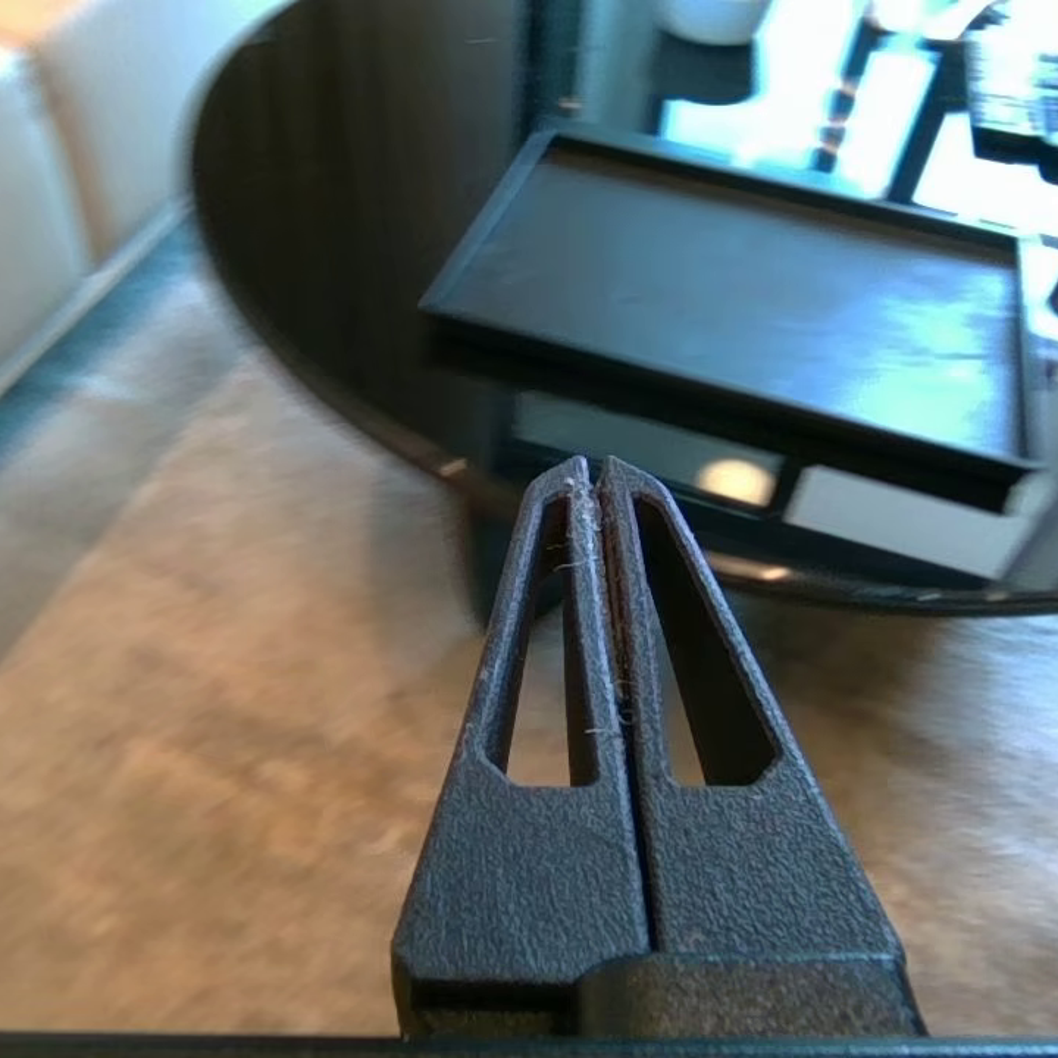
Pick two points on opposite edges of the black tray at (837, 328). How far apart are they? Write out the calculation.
Physical span ≈ 36.6 cm
Edges: (469, 232), (1040, 382)
Apparent span = sqrt((1040 - 469)^2 + (382 - 232)^2) = 590 px
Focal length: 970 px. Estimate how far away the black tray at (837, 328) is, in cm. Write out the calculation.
Distance from the camera = focal length * physical span / apparent span = 970 * 36.6 / 590 = 60.2 cm
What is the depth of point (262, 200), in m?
0.668
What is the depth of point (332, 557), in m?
1.041
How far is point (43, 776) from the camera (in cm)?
85.5
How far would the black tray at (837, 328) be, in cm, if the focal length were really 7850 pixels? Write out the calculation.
Distance from the camera = focal length * physical span / apparent span = 7850 * 36.6 / 590 = 487.0 cm
